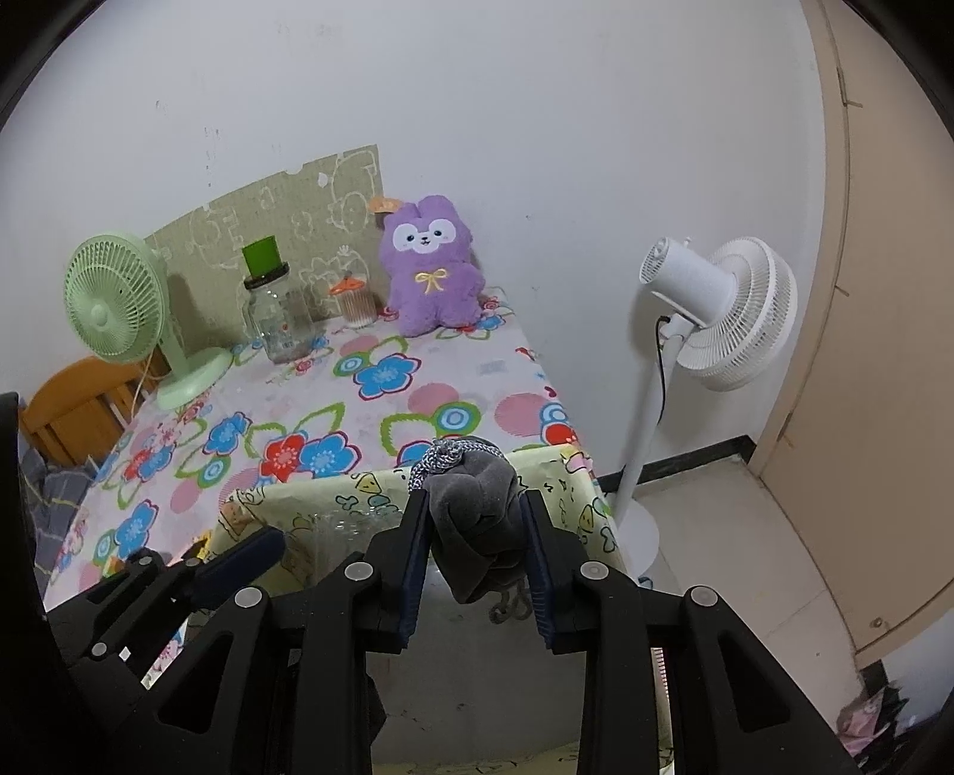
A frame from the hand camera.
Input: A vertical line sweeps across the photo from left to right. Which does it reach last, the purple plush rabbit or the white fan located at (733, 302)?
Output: the white fan
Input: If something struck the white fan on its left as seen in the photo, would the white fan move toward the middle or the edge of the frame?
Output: the edge
